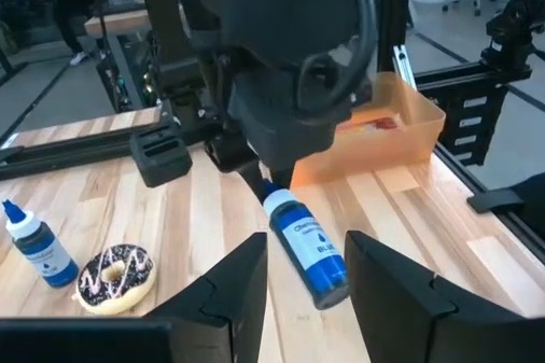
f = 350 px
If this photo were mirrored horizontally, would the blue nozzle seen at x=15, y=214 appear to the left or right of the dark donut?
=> right
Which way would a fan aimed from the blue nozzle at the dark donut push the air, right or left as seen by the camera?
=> right
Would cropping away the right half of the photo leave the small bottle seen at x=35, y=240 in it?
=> yes
